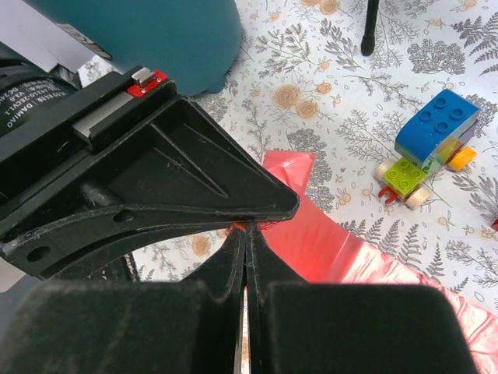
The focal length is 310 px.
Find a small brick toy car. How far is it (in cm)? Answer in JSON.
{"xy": [431, 142], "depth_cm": 25.2}
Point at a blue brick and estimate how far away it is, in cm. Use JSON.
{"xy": [448, 114], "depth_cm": 25.1}
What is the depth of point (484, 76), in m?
0.365
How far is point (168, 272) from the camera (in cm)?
45.4
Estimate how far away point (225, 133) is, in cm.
15.0
